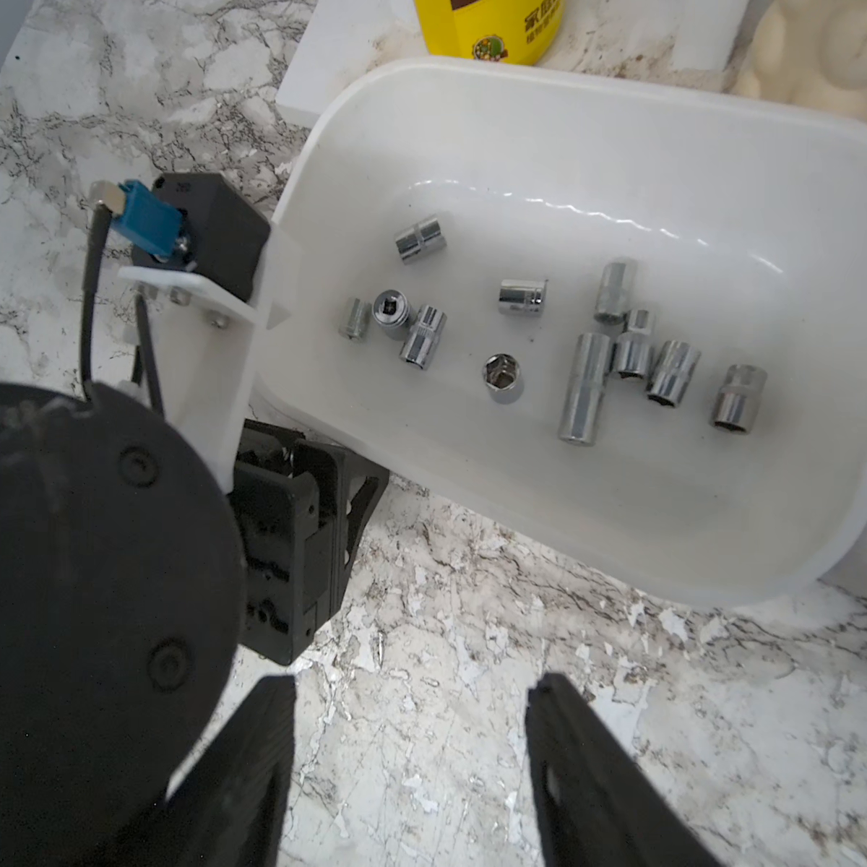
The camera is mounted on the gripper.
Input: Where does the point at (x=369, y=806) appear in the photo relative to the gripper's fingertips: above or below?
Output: Below
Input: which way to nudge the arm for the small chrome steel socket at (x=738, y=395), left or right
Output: Right
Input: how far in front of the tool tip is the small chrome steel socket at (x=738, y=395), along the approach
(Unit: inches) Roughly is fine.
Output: 5 in
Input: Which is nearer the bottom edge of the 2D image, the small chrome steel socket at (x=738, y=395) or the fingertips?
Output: The fingertips
